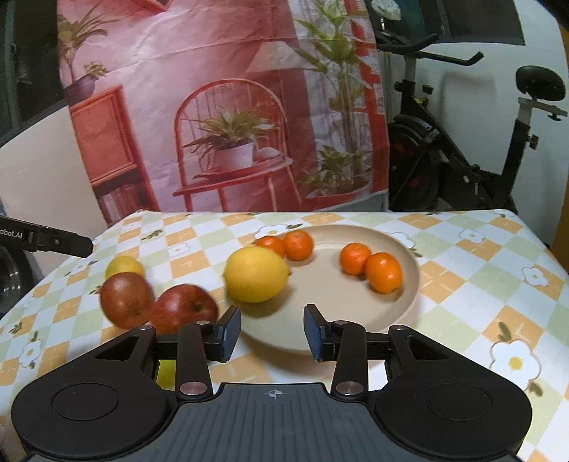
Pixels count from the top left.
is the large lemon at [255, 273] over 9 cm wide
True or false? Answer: false
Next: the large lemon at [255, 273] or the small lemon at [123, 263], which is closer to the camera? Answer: Should be the large lemon.
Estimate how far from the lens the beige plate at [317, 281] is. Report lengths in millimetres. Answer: The depth is 282 mm.
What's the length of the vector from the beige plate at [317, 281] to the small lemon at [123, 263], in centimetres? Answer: Roughly 24.1 cm.
